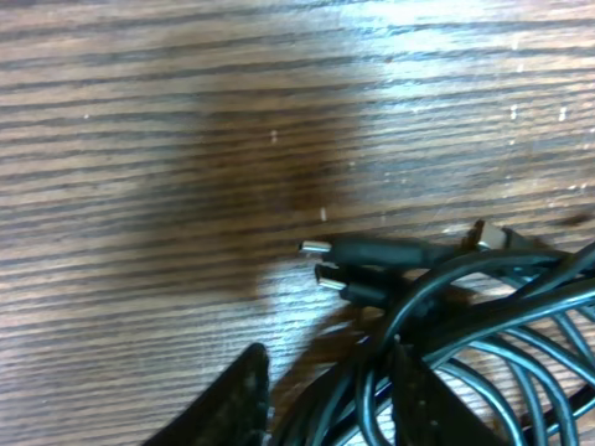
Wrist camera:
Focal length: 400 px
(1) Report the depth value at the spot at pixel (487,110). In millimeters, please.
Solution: 94
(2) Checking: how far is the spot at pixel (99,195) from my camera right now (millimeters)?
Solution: 103
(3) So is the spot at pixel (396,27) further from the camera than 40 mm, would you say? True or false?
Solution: True
